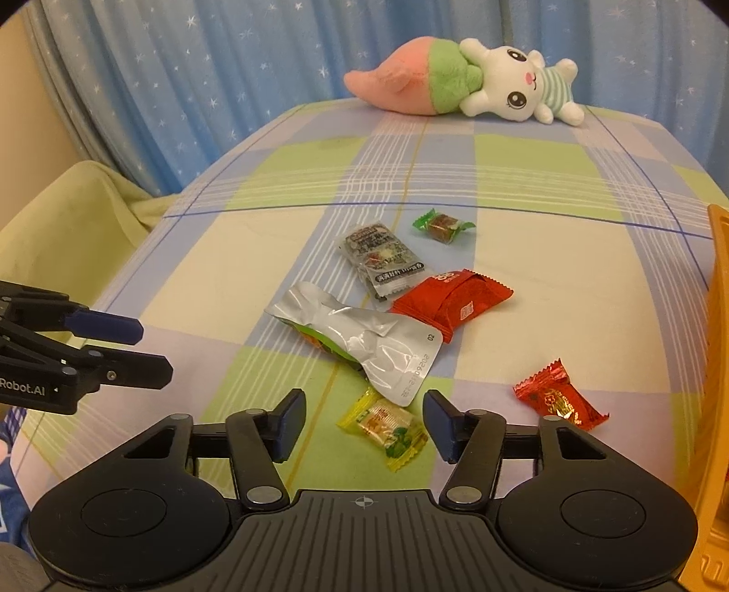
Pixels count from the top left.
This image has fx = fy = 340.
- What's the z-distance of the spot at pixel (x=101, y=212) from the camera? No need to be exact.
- About 37 inches
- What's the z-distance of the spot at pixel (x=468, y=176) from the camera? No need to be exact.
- About 13 inches
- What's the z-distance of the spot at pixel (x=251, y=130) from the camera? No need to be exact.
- About 32 inches
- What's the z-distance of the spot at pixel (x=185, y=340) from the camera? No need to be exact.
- About 10 inches
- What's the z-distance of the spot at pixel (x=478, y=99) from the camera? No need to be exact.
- About 16 inches
